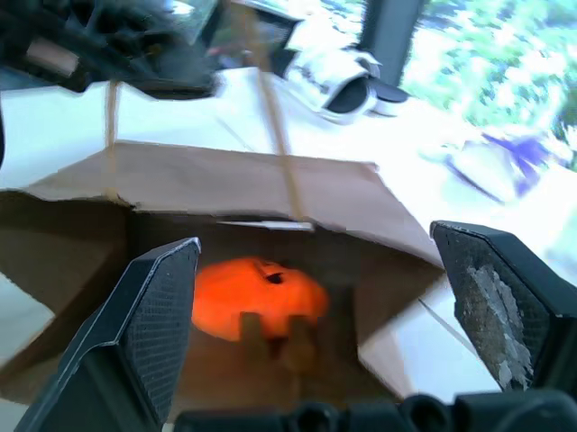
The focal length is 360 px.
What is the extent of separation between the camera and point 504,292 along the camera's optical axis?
0.069m

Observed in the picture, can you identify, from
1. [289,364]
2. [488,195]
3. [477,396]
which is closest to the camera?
[477,396]

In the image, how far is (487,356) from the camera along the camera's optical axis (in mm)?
76

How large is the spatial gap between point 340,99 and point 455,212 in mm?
258

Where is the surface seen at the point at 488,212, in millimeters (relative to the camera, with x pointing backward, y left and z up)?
(-427, -248, 5)

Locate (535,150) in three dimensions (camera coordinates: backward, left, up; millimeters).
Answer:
(-482, -346, 91)

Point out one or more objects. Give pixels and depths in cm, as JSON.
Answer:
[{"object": "orange toy", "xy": [257, 294], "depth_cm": 21.3}]

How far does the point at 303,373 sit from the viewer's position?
0.216 m

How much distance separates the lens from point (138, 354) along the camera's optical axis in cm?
6.4

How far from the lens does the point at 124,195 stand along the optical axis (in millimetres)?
166

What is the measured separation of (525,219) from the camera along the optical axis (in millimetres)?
424

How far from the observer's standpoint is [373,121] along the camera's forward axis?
1.947 ft

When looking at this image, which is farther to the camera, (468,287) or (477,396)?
(468,287)

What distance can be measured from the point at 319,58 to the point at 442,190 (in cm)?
28.0

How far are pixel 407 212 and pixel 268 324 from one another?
10.3 cm

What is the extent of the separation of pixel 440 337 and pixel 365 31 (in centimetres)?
90.9

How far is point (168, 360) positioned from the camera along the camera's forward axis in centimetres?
7.7

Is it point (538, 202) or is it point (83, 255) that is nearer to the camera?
point (83, 255)
